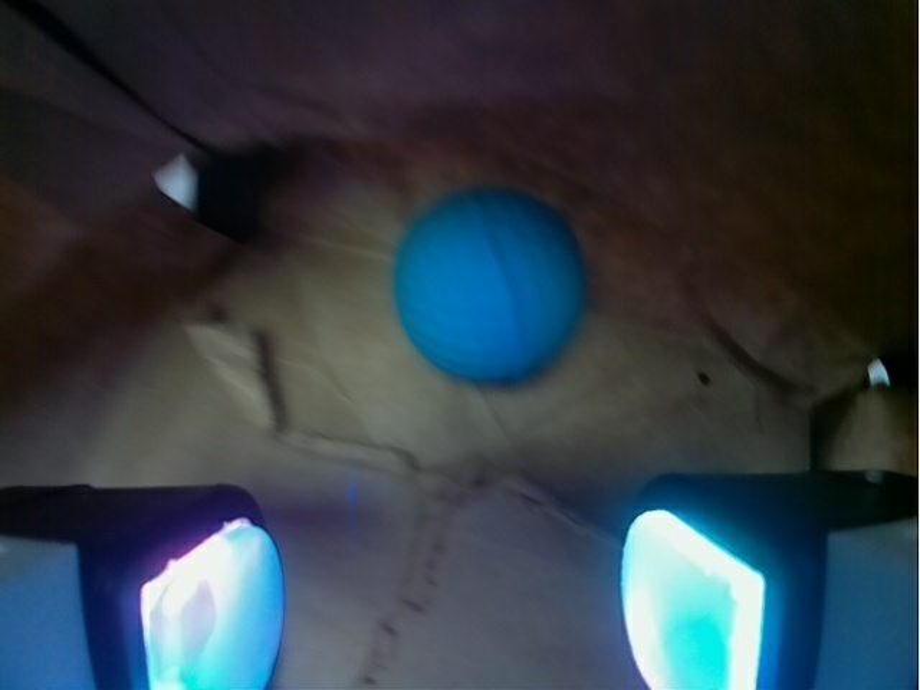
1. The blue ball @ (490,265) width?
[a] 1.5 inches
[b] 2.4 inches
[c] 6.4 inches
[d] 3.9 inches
a
